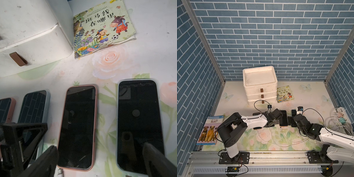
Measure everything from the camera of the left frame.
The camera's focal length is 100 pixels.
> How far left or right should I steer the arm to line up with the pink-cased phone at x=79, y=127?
left 3.8 centimeters
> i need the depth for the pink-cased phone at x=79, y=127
about 19.8 centimeters
